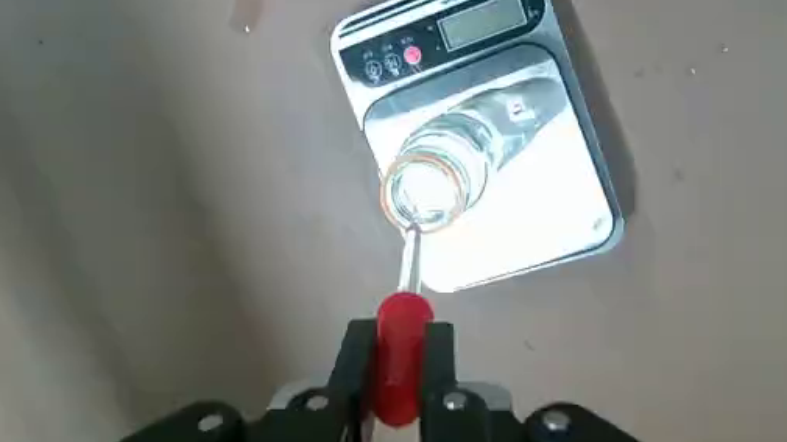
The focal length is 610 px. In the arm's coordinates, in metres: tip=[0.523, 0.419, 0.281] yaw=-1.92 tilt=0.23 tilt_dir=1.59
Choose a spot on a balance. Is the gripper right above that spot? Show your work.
Balance: at (471, 36)
Spot straight below the gripper: (506, 150)
Offset right in the picture ~ -0.025 m
Offset up in the picture ~ 0.072 m
Picture right, in the arm's axes = (cos(yaw), sin(yaw)) = (cos(-1.92), sin(-1.92)) = (-0.342, -0.940)
Picture up, in the arm's axes = (-sin(yaw), cos(yaw)) = (0.940, -0.342)
Move = offset right * picture right + offset up * picture up = -0.025 * (-0.342, -0.940) + 0.072 * (0.940, -0.342) = (0.076, -0.001) m
Target = tip + move = (0.523, 0.419) + (0.076, -0.001) = (0.599, 0.418) m
Length of the move = sqrt(0.076**2 + (-0.001)**2) = 0.076 m
Lined up (within 0.02 m)? 0.076 >= 0.02, so no
